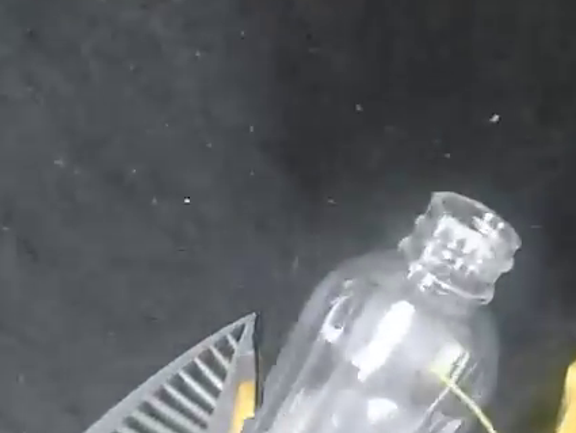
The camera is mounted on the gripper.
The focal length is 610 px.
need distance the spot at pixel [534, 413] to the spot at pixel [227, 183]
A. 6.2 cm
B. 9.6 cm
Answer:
B. 9.6 cm
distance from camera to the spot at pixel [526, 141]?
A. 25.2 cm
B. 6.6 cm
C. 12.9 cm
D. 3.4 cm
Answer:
C. 12.9 cm
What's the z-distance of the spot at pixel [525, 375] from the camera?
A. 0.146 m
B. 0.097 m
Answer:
A. 0.146 m
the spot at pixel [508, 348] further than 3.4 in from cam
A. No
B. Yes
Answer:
B. Yes
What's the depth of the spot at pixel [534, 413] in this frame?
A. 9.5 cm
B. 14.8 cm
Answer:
B. 14.8 cm
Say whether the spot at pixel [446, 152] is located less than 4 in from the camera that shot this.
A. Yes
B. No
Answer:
B. No
